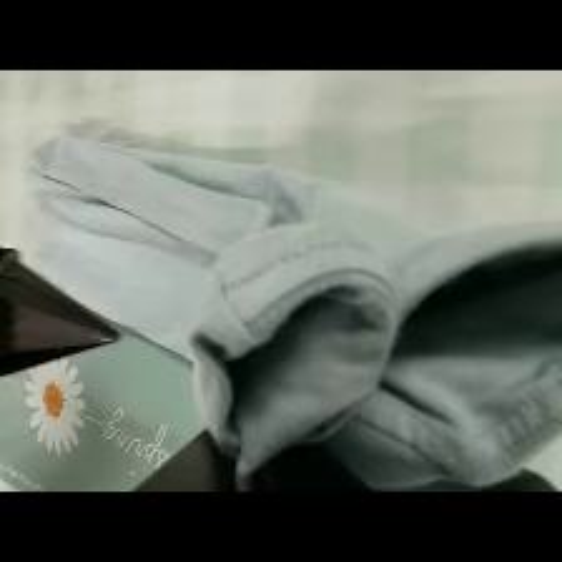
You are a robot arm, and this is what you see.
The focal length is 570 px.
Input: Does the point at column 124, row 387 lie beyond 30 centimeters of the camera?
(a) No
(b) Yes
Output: (b)
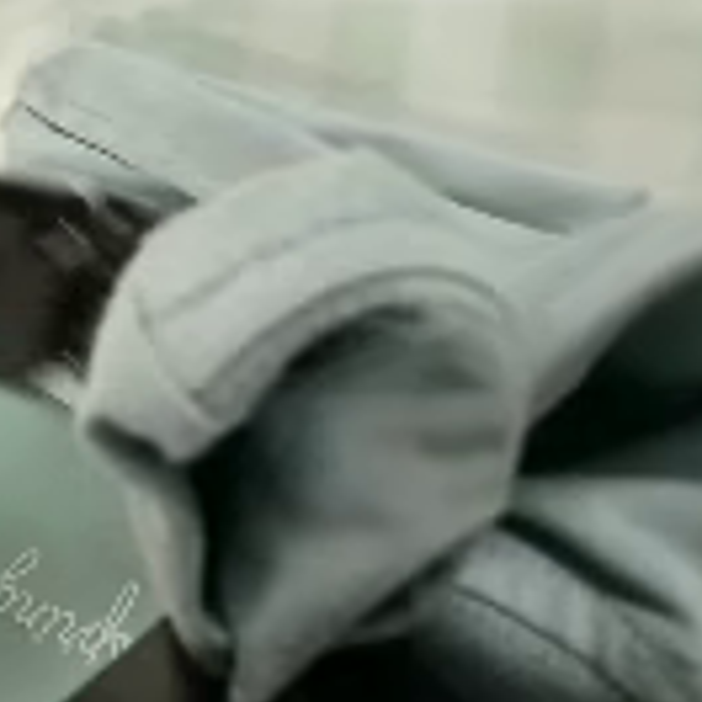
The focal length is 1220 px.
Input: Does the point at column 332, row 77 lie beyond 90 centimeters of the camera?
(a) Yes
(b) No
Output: (b)
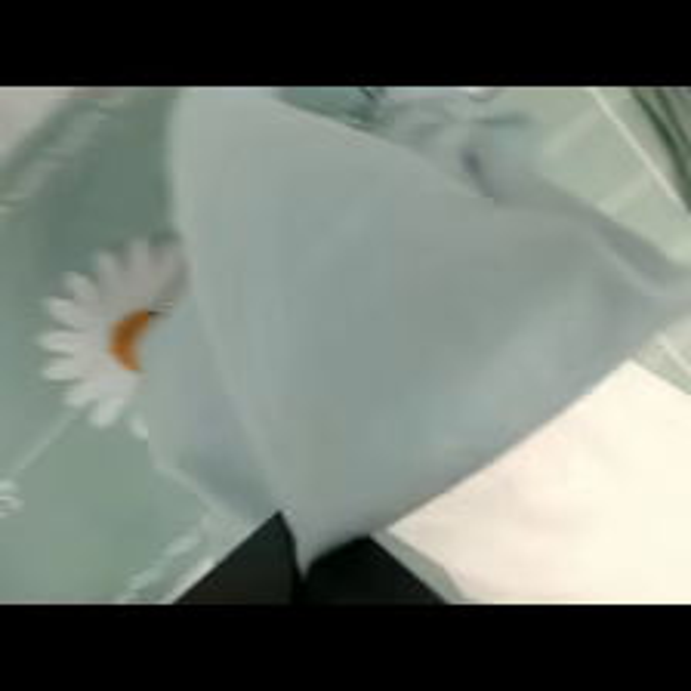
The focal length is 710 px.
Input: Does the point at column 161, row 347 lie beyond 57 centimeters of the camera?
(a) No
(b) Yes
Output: (a)
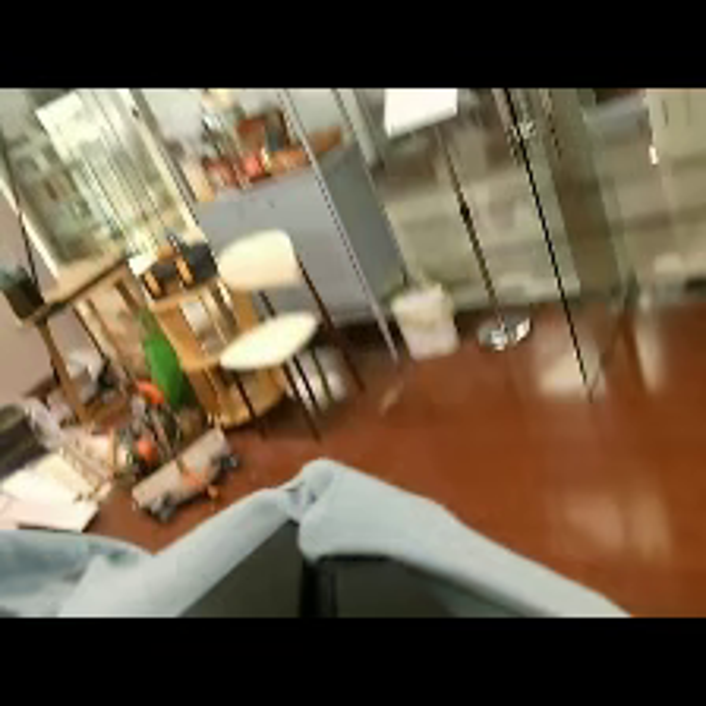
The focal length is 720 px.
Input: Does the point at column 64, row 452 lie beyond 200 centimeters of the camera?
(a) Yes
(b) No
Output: (a)
